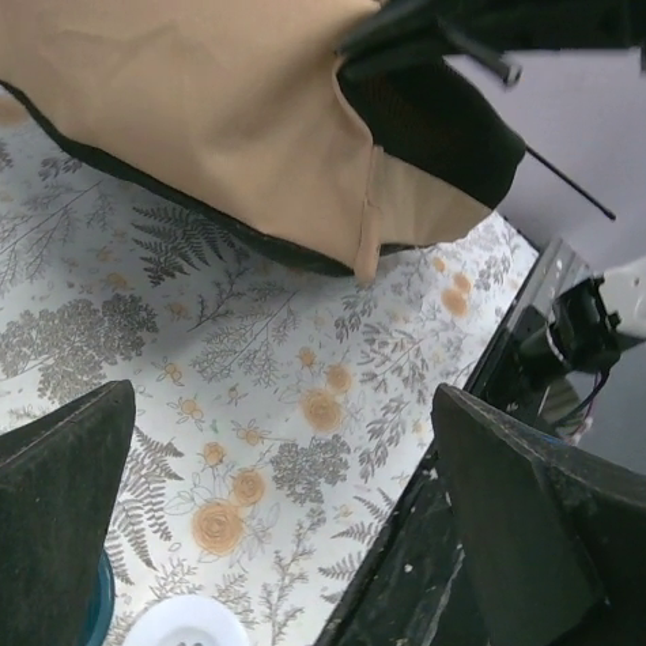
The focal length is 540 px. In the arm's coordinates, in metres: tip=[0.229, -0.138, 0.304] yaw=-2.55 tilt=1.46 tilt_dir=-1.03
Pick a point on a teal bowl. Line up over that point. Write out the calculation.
Teal bowl: pixel (104, 601)
Where the gripper would land: (113, 558)
Gap right in the image ≈ -0.007 m
Gap up in the image ≈ -0.030 m
Image right, in the arm's axes = (cos(yaw), sin(yaw)) = (cos(-2.55), sin(-2.55)) = (-0.830, -0.558)
Image up, in the arm's axes = (-sin(yaw), cos(yaw)) = (0.558, -0.830)
Move = gap right × image right + gap up × image up = -0.007 × (-0.830, -0.558) + (-0.030) × (0.558, -0.830) = (-0.011, 0.029) m
New position = tip + move = (0.229, -0.138) + (-0.011, 0.029) = (0.218, -0.109) m
Length of the move = √((-0.011)² + 0.029²) = 0.031 m
Lined up before moving (within 0.02 m)? 0.031 ≥ 0.02, so no
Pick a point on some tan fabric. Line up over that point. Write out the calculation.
Tan fabric: pixel (212, 95)
Where the gripper would land: (113, 558)
Gap right in the image ≈ -0.024 m, after correcting for the viewing angle (in raw pixels, the point is right of the landing spot)
Gap up in the image ≈ 0.188 m
Image right, in the arm's axes = (cos(yaw), sin(yaw)) = (cos(-2.55), sin(-2.55)) = (-0.830, -0.558)
Image up, in the arm's axes = (-sin(yaw), cos(yaw)) = (0.558, -0.830)
Move = gap right × image right + gap up × image up = -0.024 × (-0.830, -0.558) + 0.188 × (0.558, -0.830) = (0.125, -0.143) m
New position = tip + move = (0.229, -0.138) + (0.125, -0.143) = (0.354, -0.281) m
Length of the move = √(0.125² + (-0.143)²) = 0.190 m
Lined up before moving (within 0.02 m)? 0.190 ≥ 0.02, so no
